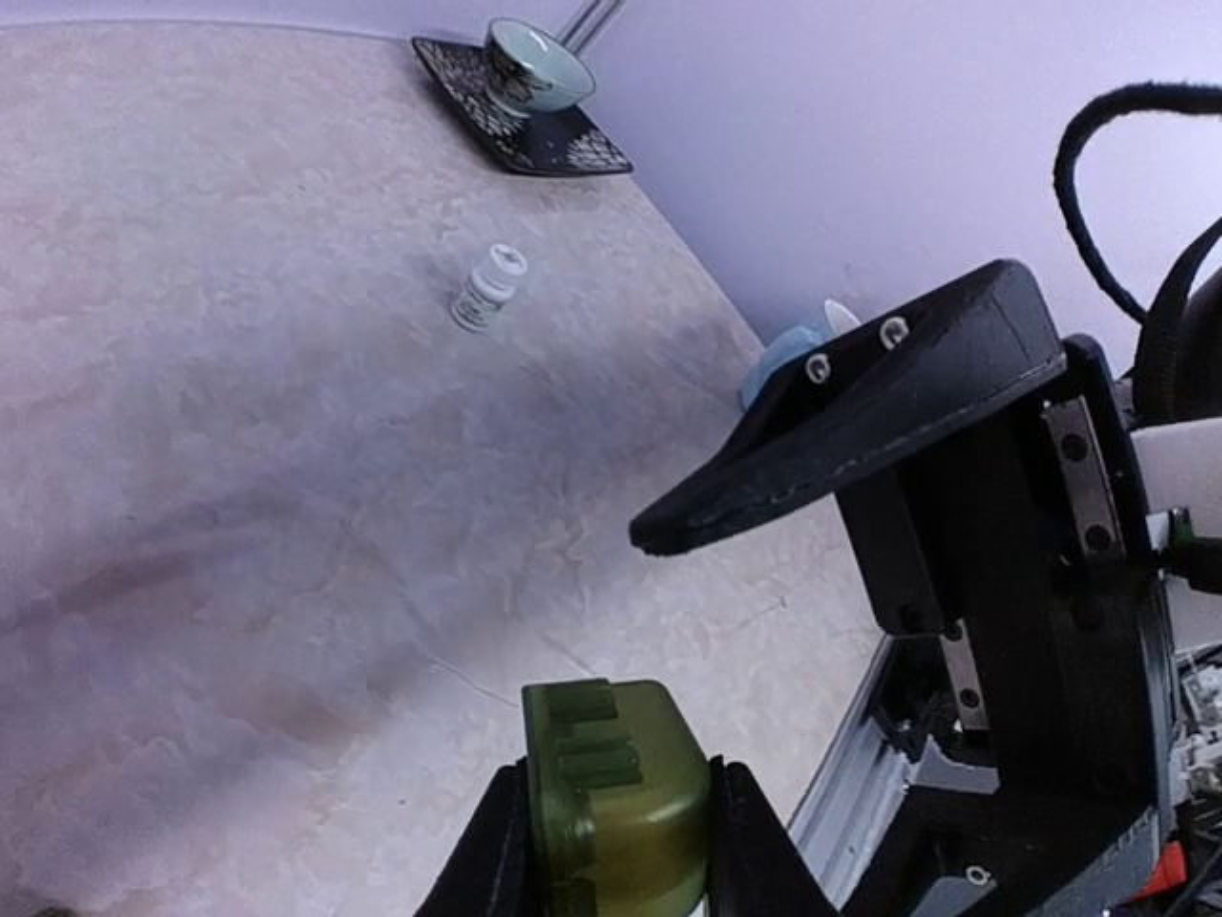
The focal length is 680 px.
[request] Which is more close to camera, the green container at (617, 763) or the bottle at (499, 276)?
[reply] The green container
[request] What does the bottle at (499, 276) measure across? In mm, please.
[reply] 29 millimetres
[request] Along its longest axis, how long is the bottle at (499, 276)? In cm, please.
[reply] 5.5 centimetres
